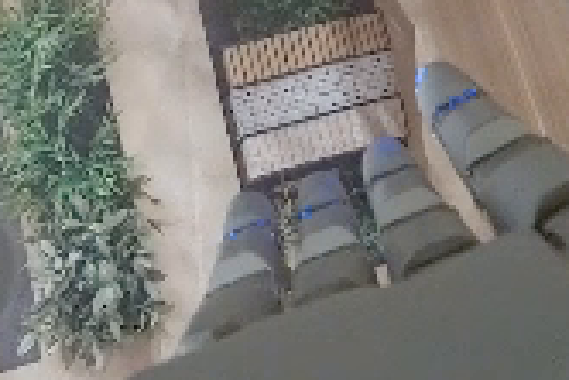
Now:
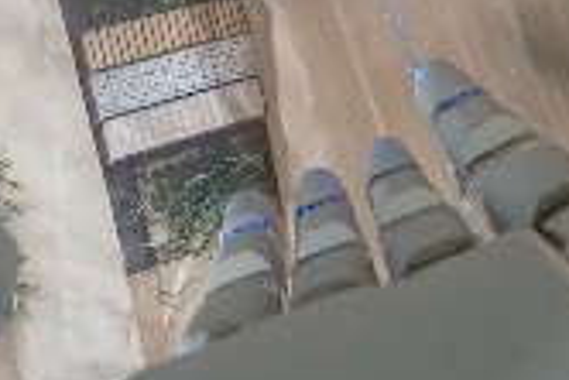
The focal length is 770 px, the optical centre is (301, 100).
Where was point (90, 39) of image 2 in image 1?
[231, 54]
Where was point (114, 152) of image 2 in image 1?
[253, 170]
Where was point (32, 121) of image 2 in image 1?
[172, 137]
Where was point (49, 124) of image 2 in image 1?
[189, 140]
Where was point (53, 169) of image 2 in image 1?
[192, 185]
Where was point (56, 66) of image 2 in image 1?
[197, 82]
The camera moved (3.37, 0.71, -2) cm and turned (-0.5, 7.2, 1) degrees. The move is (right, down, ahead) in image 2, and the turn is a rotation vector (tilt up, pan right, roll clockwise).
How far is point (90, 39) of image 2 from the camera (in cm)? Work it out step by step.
In image 1: (231, 54)
Lens distortion: small
Without the rotation = (231, 54) rotated by (0.5, -7.2, -1) degrees = (131, 48)
Parallax in x = 131 − 90 = 41 px
Pixels from centre = 131 − 301 = -170 px
Depth = (focal length × move right − pixels from centre × move ahead) ÷ parallax = (770 × 3.37 − (-170) × (-2)) ÷ 41 = (2594.9 − 340) ÷ 41 = 2254.9 ÷ 41 = 55.0 cm
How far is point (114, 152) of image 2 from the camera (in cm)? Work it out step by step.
In image 1: (253, 170)
Lens distortion: small
Without the rotation = (253, 170) rotated by (0.5, -7.2, -1) degrees = (156, 166)
Parallax in x = 156 − 114 = 42 px
Pixels from centre = 156 − 301 = -145 px
Depth = (focal length × move right − pixels from centre × move ahead) ÷ parallax = (770 × 3.37 − (-145) × (-2)) ÷ 42 = (2594.9 − 290) ÷ 42 = 2304.9 ÷ 42 = 54.9 cm
